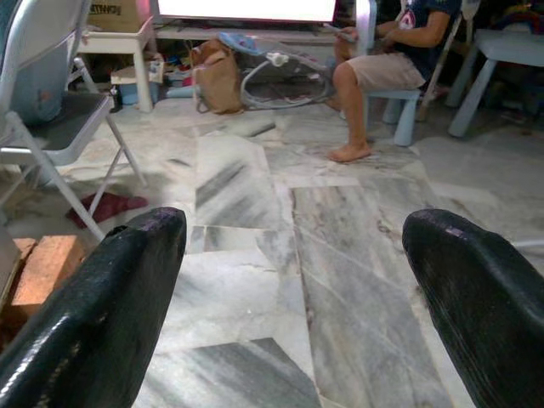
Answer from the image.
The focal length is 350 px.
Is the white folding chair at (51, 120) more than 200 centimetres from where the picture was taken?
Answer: no
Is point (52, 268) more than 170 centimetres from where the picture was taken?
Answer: no
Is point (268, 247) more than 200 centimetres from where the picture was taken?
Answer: no
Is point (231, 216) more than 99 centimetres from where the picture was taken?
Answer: yes
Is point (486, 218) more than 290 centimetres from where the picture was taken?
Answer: no
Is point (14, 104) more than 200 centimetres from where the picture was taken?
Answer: no
